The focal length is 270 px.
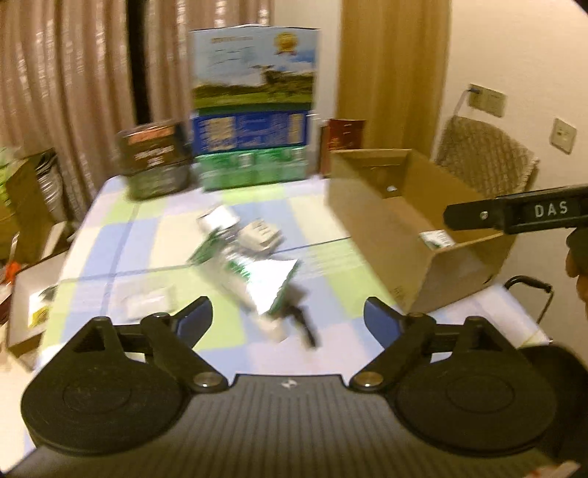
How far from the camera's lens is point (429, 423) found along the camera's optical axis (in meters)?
0.04

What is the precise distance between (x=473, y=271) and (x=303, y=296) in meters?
0.25

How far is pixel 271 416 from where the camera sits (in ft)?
0.16

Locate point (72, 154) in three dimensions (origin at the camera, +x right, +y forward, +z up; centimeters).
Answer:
(-115.5, 107.1, 42.7)

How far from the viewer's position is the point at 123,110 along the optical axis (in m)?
1.08

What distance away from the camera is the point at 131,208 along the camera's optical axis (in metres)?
0.54

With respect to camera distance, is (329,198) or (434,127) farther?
(434,127)

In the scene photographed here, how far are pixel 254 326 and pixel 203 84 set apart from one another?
1.459 feet

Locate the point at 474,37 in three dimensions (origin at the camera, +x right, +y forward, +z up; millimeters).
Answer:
(641, 610, 692)

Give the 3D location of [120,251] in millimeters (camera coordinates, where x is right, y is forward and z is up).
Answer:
(-307, 430, -28)

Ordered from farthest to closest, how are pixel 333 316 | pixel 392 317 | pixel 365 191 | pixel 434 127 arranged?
pixel 434 127 > pixel 365 191 > pixel 333 316 > pixel 392 317

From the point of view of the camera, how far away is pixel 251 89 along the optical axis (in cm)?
49.7

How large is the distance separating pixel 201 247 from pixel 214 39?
387 mm

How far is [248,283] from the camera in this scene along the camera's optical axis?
1.120ft

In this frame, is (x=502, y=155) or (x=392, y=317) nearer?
(x=392, y=317)

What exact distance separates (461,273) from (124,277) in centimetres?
49.8

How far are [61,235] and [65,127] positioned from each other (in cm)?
53.9

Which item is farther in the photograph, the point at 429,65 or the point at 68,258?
the point at 429,65

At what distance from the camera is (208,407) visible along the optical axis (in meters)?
0.05

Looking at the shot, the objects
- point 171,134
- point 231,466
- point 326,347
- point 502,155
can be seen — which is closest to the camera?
point 231,466

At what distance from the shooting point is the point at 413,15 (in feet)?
2.08

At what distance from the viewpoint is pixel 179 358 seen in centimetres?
6.8

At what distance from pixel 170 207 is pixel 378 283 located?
43.5 centimetres
